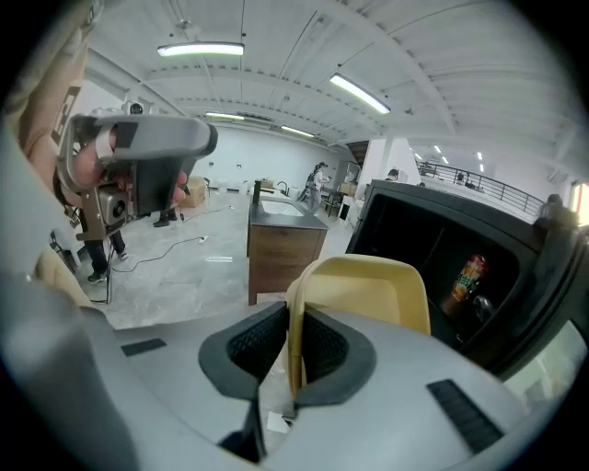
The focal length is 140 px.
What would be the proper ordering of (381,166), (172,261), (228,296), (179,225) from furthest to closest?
(381,166) > (179,225) > (172,261) > (228,296)

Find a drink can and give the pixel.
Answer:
(467,280)

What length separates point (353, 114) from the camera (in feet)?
8.388

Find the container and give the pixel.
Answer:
(369,292)

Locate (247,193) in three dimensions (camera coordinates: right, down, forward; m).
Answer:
(-1.886, -1.648, 5.448)

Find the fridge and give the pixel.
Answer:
(432, 247)

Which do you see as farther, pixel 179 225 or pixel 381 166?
pixel 381 166

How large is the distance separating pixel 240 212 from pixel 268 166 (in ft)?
9.968

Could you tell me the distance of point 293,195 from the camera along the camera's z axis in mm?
5434

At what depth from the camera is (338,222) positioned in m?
3.946

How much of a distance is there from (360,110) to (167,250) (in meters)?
4.558

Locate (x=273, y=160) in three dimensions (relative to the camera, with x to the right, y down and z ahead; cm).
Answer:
(-76.8, -294.0, 517.8)

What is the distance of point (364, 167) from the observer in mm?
3649

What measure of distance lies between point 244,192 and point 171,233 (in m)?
4.000

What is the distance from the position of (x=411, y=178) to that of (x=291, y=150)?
4.578 metres

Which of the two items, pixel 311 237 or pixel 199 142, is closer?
pixel 199 142

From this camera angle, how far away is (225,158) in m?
4.735

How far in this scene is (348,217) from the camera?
3506 millimetres

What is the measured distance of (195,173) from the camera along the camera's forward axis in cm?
465.6

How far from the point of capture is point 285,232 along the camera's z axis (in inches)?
31.12
